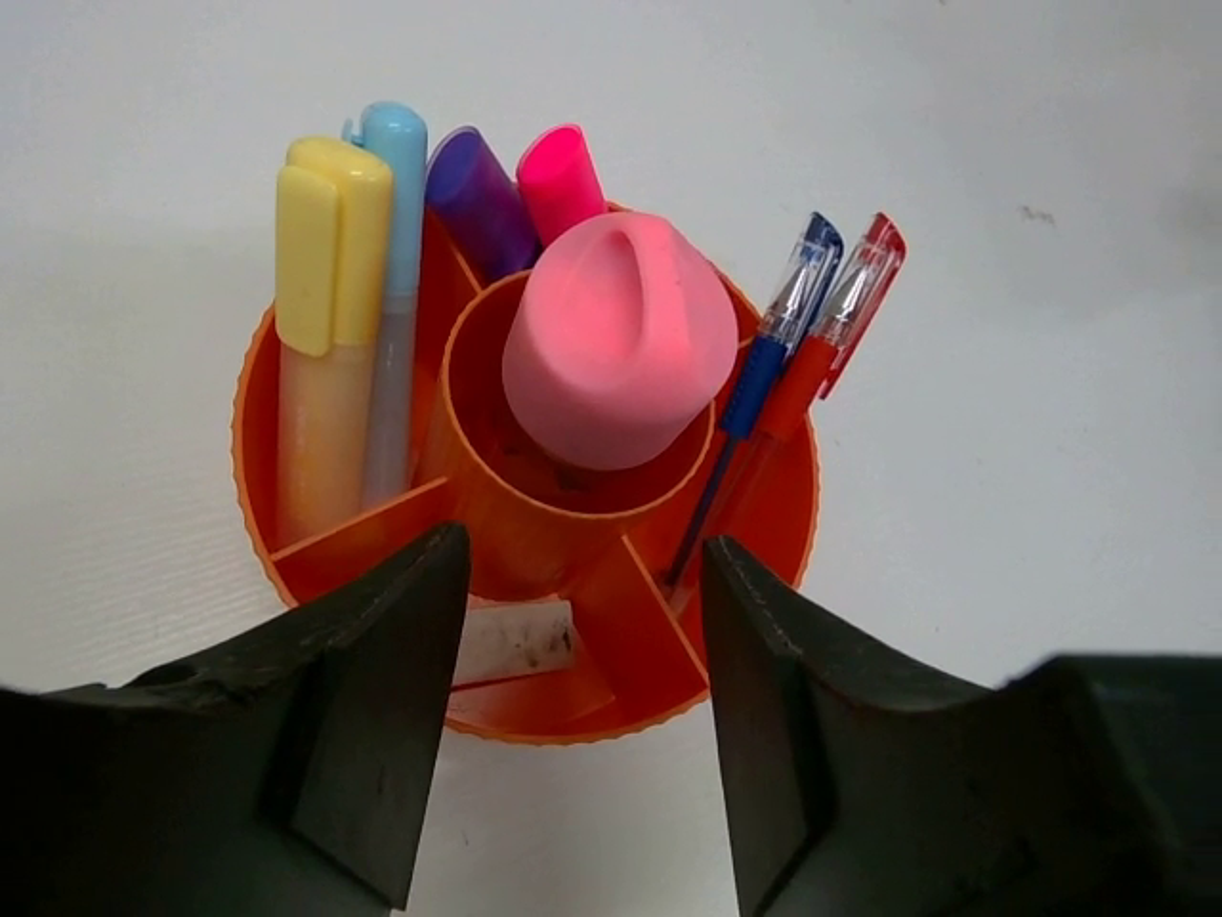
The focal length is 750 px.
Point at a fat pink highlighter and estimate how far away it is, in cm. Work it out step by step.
Pixel: (621, 344)
Edge pixels: (525, 429), (701, 254)
Apparent span = √((701 - 525)² + (429 - 254)²) = 248 px
True span ≈ 4.7 cm
Depth = focal length × true span / apparent span = 750 × 4.7 / 248 = 14.2 cm
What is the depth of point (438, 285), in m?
0.20
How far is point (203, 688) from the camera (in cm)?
6.9
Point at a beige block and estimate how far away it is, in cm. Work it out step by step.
Pixel: (512, 640)
Edge pixels: (516, 674), (517, 602)
Apparent span = √((517 - 516)² + (674 - 602)²) = 72 px
True span ≈ 2.1 cm
Depth = focal length × true span / apparent span = 750 × 2.1 / 72 = 21.9 cm
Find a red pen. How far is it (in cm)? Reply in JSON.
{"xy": [841, 316], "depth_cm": 20.3}
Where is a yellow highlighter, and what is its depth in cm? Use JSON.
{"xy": [329, 287], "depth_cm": 16.2}
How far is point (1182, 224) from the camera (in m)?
0.48
